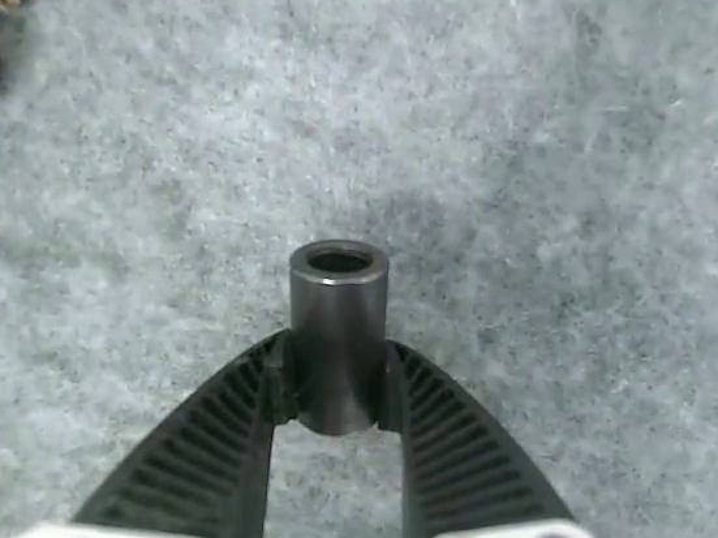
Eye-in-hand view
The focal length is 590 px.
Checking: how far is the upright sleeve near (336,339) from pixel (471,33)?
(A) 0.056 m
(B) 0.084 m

(B)

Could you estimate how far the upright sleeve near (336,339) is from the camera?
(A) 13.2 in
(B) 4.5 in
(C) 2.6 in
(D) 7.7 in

(B)

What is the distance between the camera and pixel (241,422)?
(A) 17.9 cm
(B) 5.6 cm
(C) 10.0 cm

(C)

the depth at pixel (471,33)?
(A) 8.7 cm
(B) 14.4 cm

(B)

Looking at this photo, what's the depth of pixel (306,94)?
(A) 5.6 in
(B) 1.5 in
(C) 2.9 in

(A)

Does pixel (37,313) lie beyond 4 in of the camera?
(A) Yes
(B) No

(A)

